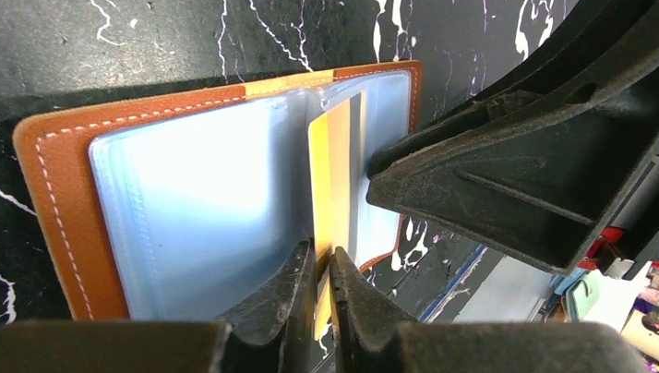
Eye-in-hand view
nearer to lens (the yellow-tan credit card seen at (331, 170) / the spot at pixel (538, 33)): yellow-tan credit card seen at (331, 170)
depth reading for the spot at pixel (452, 229) (cm): 15
proximity winner the spot at pixel (501, 12) vs the spot at pixel (11, 129): spot at pixel (11, 129)
the yellow-tan credit card seen at (331, 170) distance from the spot at pixel (538, 33) (cm): 23
straight-line distance the spot at pixel (149, 306) to the spot at pixel (501, 12) (cm): 24
